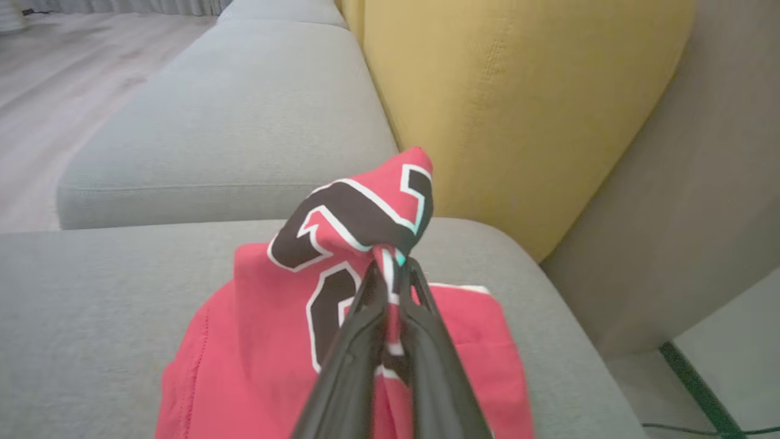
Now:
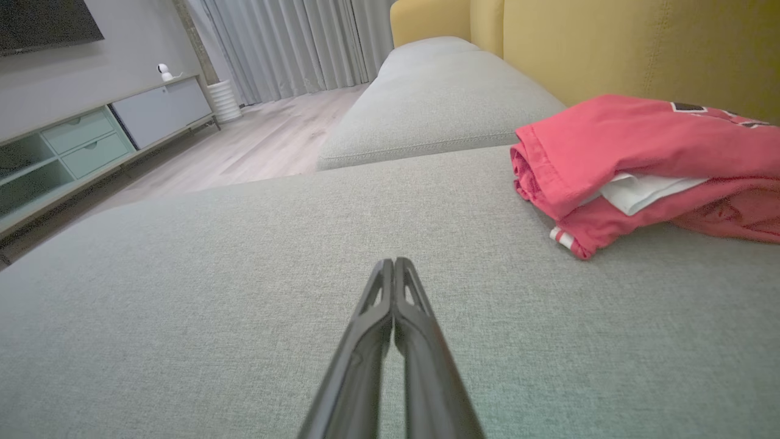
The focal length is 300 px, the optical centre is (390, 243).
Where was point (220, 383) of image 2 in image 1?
out of view
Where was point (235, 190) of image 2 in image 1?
out of view
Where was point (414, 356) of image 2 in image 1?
on the gripper
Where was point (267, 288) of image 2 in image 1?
out of view
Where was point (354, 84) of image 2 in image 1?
[202, 13]
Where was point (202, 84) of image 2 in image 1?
out of view
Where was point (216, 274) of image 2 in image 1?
out of view
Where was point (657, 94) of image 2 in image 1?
[466, 173]
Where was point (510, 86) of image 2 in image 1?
[342, 109]
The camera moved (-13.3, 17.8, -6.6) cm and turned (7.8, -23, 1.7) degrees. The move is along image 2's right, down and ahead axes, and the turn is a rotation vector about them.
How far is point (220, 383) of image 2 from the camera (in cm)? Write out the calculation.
Match in image 1: out of view, so can't triangulate
Depth by eye ≈ 18.8 cm
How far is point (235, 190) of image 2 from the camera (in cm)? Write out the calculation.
Match in image 1: out of view, so can't triangulate
Depth by eye ≈ 44.9 cm
